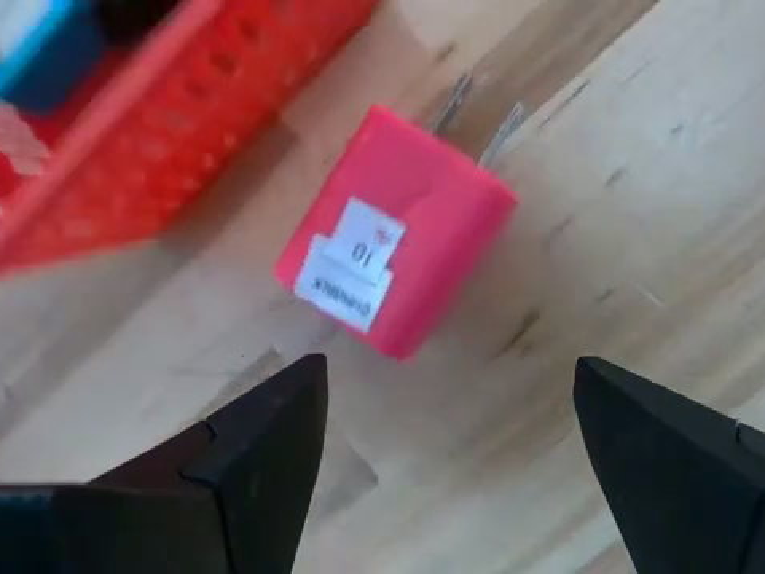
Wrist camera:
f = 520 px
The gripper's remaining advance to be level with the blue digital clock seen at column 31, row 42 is 3.7 cm.
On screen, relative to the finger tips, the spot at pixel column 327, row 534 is lower.
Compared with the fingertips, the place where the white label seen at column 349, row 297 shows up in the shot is higher.
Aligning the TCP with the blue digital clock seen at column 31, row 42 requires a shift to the left.
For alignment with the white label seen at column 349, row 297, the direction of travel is left.
